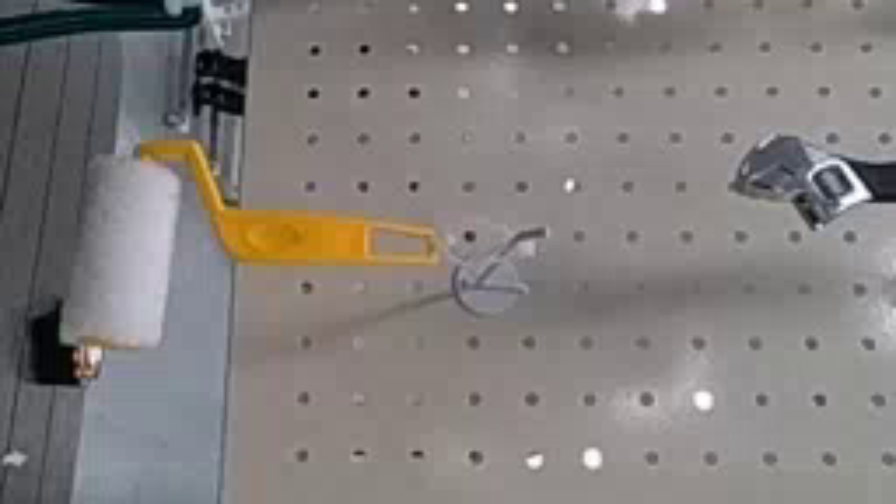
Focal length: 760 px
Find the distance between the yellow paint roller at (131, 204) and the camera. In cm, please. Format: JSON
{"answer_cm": 31.7}

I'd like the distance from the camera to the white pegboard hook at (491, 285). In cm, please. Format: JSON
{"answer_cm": 39.8}

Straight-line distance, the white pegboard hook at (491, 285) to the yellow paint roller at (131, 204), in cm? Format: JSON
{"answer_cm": 18.8}

